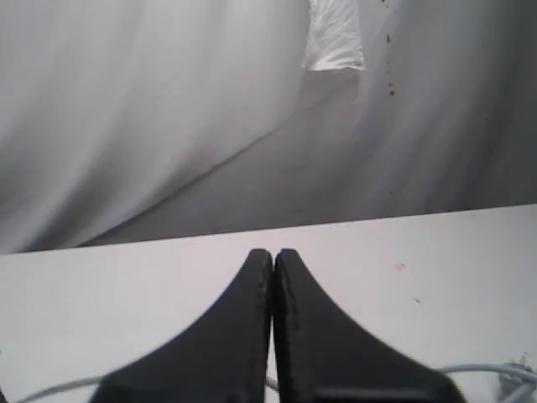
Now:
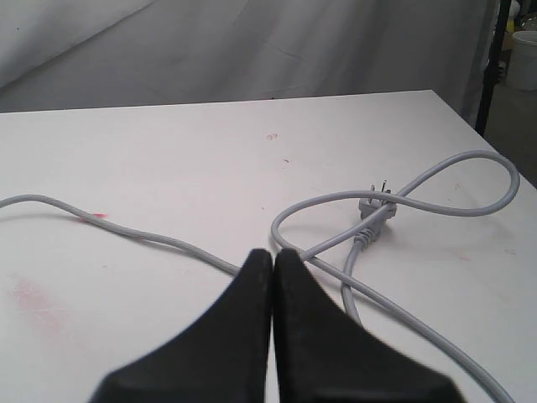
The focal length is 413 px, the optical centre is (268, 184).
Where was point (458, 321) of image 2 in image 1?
out of view
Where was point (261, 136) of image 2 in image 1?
[388, 267]
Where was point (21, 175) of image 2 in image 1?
[188, 311]
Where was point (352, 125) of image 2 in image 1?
[484, 252]
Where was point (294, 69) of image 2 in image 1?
[412, 167]
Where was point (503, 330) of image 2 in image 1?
out of view
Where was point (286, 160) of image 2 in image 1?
[417, 300]
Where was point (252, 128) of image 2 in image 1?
[379, 257]
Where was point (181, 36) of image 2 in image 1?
[304, 149]
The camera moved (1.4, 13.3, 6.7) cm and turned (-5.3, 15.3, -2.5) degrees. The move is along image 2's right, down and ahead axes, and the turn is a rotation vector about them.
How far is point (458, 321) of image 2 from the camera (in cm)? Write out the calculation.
In image 1: out of view, so can't triangulate
Depth ~ 31.3 cm
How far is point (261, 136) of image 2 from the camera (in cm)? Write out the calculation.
In image 1: (388, 267)
Lens distortion: small
Corrected for the turn = (388, 267) rotated by (5.3, -15.3, 2.5) degrees = (271, 228)
Parallax in y = 228 - 136 = 92 px
Pixels from centre = 228 - 184 = 44 px
Depth = (focal length * move down - pixels from centre * move ahead) / parallax = (413 * 13.3 - 44 * 6.7) / 92 = (5492.9 - 294.8) / 92 = 5198.1 / 92 = 56.5 cm
